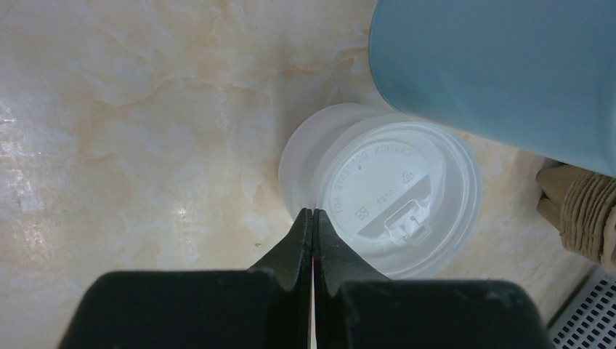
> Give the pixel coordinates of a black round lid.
no black round lid in view
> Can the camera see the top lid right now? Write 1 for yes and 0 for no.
1
